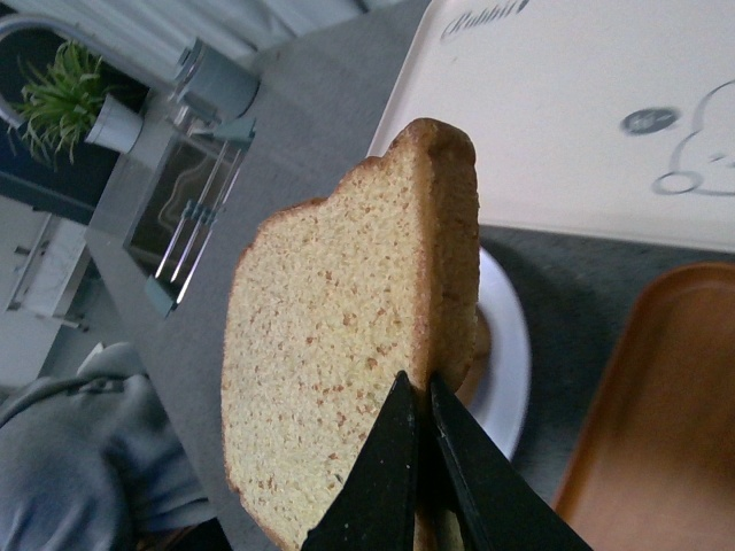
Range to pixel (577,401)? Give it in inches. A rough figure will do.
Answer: 10 in
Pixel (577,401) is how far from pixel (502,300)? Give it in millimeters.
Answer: 69 mm
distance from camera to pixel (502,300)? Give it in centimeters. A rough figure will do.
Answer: 27 cm
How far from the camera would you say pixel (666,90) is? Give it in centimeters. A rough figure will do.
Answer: 28 cm
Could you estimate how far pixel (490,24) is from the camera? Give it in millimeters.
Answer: 422 mm
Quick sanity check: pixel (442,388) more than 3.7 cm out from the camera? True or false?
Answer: true
